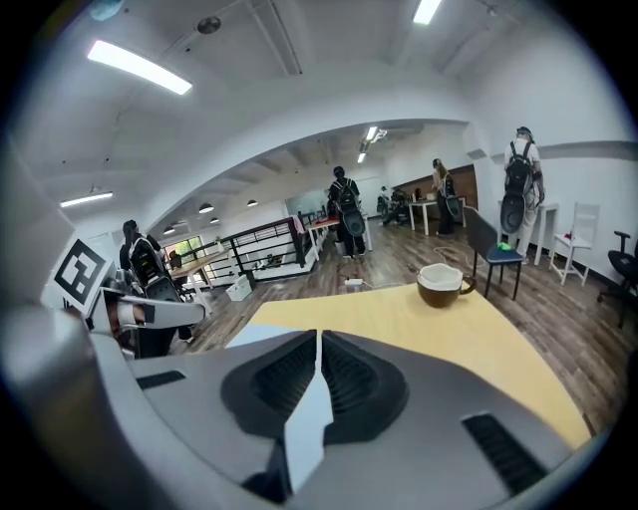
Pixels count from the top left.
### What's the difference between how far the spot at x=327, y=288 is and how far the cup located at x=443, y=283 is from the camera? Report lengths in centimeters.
Depth difference is 176 cm.

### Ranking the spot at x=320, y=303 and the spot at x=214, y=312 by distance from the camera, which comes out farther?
The farther one is the spot at x=214, y=312.

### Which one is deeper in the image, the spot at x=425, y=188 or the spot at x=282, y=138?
I think the spot at x=425, y=188.

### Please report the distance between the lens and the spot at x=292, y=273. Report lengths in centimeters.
I'd estimate 268 cm.

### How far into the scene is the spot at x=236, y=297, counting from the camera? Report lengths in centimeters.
Around 233 cm.

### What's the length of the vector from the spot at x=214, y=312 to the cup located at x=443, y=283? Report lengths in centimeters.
It's about 296 cm.

